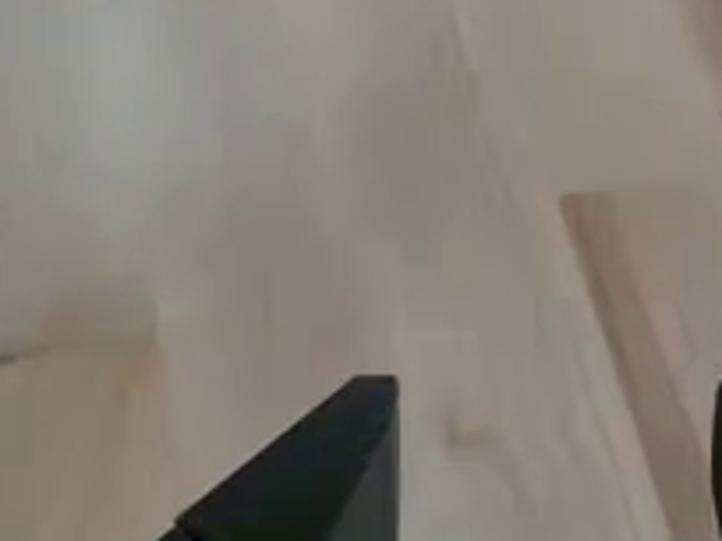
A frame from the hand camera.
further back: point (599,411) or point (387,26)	point (387,26)
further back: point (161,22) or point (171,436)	point (161,22)
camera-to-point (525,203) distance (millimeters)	249
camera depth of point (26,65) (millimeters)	270
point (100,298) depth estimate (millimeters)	242
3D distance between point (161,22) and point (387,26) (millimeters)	53
